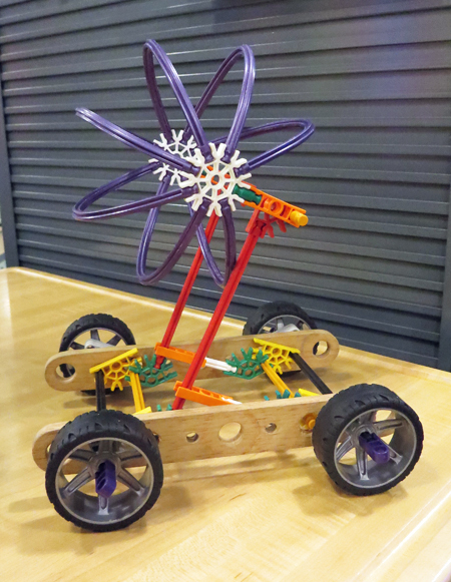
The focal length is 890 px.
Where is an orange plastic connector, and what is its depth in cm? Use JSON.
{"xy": [278, 208], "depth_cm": 53.5}
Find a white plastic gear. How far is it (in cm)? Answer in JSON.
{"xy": [215, 176], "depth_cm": 53.3}
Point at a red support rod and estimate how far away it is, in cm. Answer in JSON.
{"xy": [220, 309], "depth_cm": 56.0}
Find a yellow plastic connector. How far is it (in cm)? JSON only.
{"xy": [115, 369], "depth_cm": 64.4}
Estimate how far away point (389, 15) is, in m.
0.69
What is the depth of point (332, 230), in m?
0.78
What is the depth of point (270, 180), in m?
0.81
